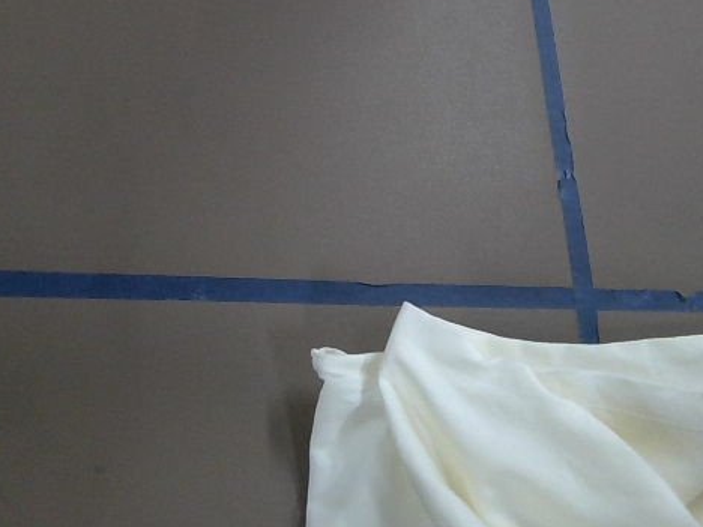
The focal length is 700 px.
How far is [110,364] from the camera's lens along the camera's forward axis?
263 millimetres

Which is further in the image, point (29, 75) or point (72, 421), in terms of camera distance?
point (29, 75)

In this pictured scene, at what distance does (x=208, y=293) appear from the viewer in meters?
0.277

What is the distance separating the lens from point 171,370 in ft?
0.873

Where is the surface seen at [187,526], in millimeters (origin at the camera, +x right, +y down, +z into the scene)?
(-58, 93, 252)

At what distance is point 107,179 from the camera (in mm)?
283

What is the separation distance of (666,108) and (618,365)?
0.463ft

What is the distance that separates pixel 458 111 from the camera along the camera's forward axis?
0.324 meters

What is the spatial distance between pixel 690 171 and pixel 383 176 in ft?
0.515

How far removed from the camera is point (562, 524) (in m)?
0.261

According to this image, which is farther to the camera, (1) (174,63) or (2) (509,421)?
(1) (174,63)

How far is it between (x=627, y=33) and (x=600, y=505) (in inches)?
9.40

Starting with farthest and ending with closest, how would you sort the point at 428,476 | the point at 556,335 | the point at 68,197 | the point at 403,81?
the point at 403,81 > the point at 556,335 > the point at 68,197 > the point at 428,476

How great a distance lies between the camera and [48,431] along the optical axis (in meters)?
0.252

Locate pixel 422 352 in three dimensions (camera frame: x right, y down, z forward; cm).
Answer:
(2.8, 3.4, 27.2)

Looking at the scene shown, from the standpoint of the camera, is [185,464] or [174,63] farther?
[174,63]

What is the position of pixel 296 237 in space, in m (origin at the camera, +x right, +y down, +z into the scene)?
(-0.023, -0.011, 0.291)

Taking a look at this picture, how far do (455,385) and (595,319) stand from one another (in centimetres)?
7.9

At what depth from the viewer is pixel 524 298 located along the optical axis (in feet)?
0.988

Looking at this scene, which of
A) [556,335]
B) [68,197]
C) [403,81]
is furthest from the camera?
[403,81]

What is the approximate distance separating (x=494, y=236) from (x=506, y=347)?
0.169 ft

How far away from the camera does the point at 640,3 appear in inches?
14.49

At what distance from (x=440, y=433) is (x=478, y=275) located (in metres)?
0.072
